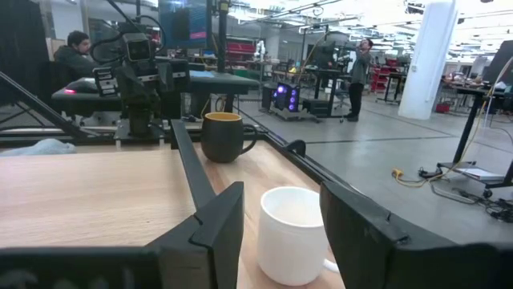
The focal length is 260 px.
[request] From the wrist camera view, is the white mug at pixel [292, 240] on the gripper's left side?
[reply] No.
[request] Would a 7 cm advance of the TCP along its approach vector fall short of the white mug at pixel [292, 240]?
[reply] Yes.
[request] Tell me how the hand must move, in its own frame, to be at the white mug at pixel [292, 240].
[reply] 2.7 cm right, 13.8 cm down, 13.0 cm forward.
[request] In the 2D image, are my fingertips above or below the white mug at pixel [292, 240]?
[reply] Above.
